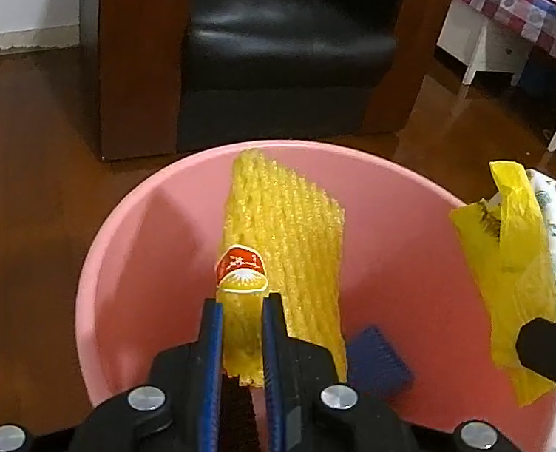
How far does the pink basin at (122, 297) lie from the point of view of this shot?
I'd say 19.9 cm.
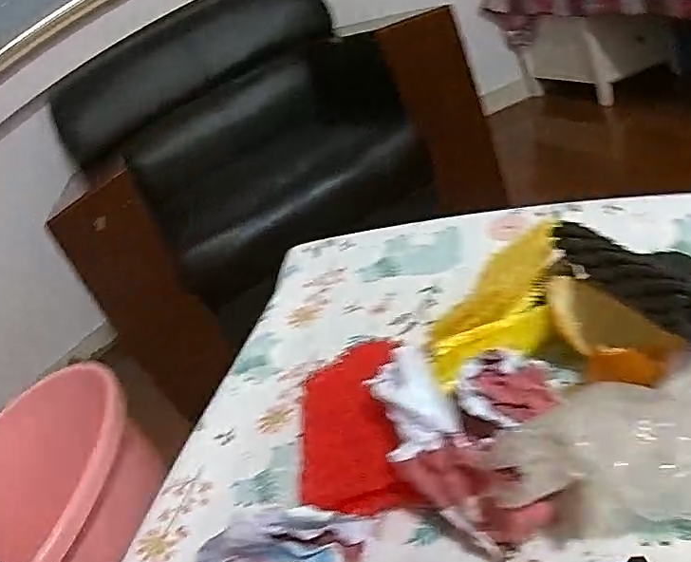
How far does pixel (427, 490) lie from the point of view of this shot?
I'd say 18.2 cm.
